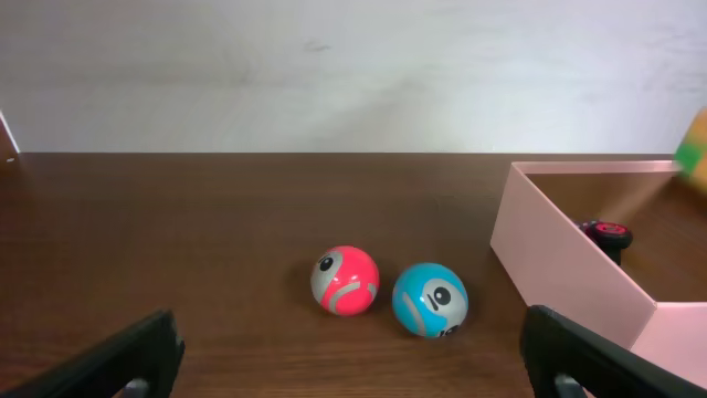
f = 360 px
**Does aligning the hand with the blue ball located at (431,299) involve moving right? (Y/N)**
Y

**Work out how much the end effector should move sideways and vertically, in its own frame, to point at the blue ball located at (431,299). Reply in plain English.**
In the gripper's frame, pointing the fingers straight at the blue ball located at (431,299) calls for a shift of 5.7 cm right and 11.2 cm down.

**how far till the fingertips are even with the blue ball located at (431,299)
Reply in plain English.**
For the fingertips to be even with the blue ball located at (431,299), the arm must advance 13.7 cm.

